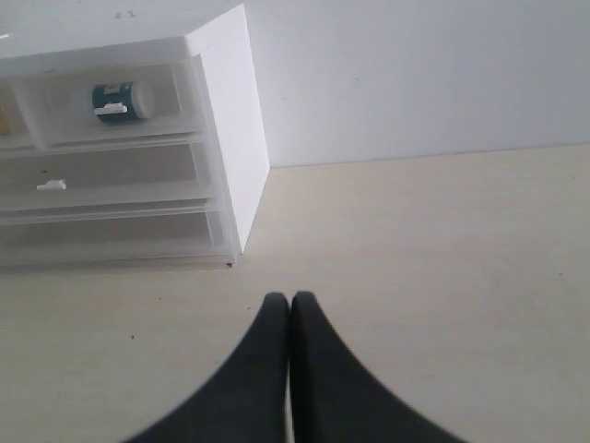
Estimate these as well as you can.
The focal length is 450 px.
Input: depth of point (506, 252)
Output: 0.460 metres
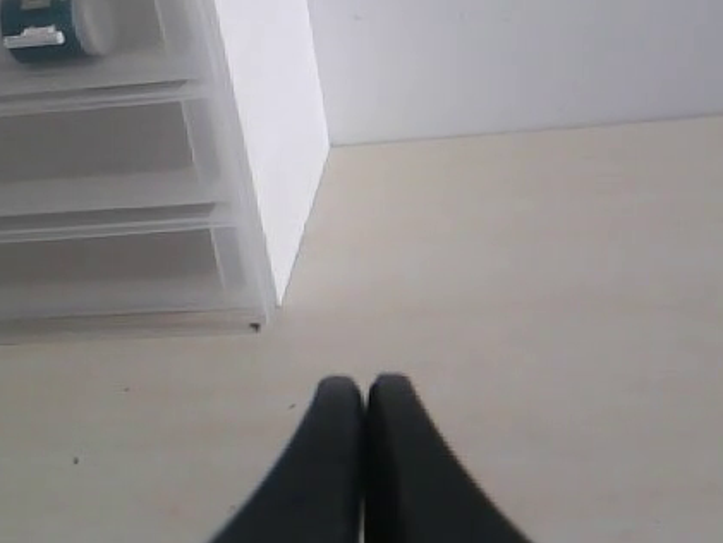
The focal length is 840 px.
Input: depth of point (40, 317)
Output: 0.532 metres
